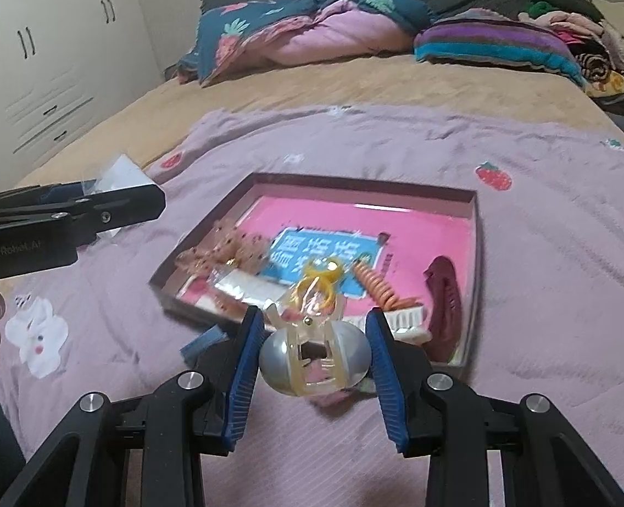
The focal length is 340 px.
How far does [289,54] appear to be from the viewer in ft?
3.756

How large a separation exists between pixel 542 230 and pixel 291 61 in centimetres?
117.7

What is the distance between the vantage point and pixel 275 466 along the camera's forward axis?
210mm

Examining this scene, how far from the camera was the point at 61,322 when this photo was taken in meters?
0.347

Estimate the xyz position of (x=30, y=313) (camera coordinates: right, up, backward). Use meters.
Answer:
(-0.398, -0.092, -0.348)

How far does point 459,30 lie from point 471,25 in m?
0.052

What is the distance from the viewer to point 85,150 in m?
0.948

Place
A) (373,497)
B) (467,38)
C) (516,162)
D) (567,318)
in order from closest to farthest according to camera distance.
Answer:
(373,497) → (567,318) → (516,162) → (467,38)

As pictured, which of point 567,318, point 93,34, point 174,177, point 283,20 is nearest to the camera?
point 567,318

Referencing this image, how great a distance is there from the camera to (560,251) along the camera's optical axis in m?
0.291

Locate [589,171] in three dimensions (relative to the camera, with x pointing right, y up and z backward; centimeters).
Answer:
(43.9, 12.2, -38.6)

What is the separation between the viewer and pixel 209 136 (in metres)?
0.648

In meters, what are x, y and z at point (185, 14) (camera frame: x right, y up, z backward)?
(-1.011, 1.868, -2.025)

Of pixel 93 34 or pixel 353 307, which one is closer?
pixel 353 307

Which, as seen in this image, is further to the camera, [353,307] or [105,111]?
[105,111]

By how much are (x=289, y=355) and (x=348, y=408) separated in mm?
160

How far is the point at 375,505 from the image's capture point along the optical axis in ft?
0.583

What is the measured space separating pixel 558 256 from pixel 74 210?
400mm

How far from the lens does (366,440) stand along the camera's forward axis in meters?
0.215

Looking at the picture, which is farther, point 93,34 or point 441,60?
point 93,34

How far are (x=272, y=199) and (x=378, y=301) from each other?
0.780 feet

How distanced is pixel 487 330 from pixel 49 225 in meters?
0.303

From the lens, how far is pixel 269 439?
226mm
